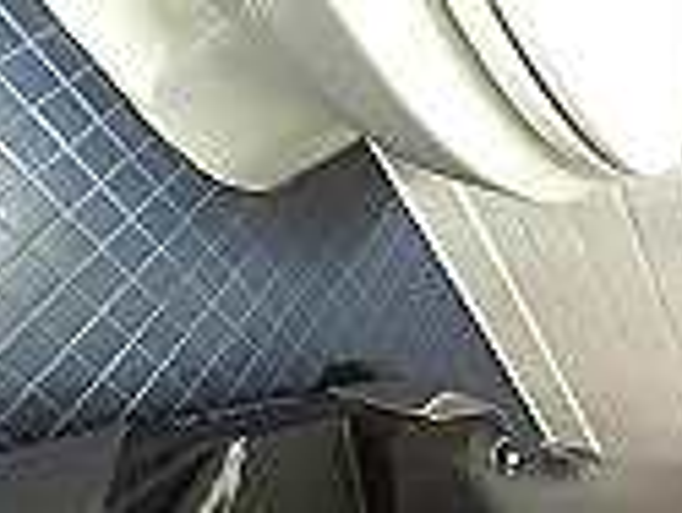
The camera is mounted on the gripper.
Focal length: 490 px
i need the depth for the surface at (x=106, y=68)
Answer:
Roughly 55.8 centimeters.
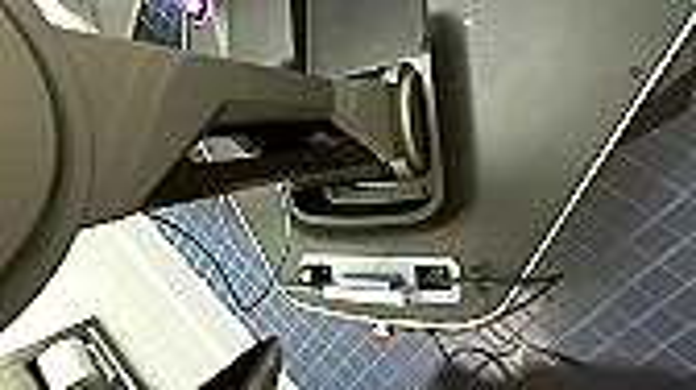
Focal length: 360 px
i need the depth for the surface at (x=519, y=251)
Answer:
Roughly 37.8 centimeters.
